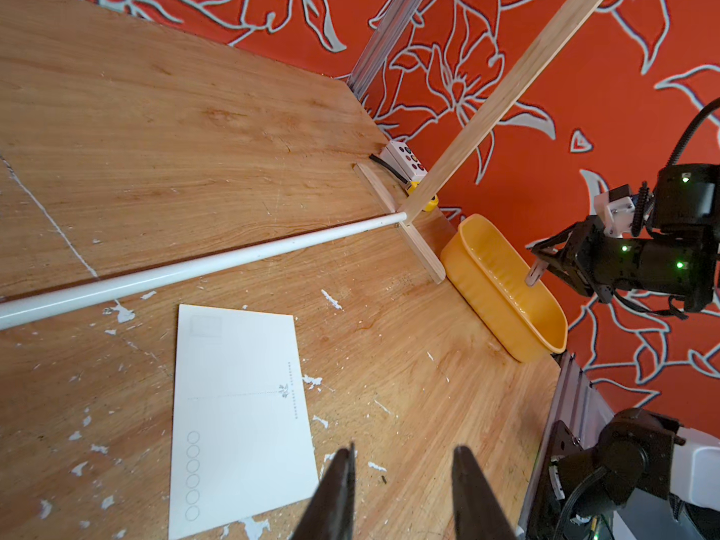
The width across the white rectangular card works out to 9 centimeters.
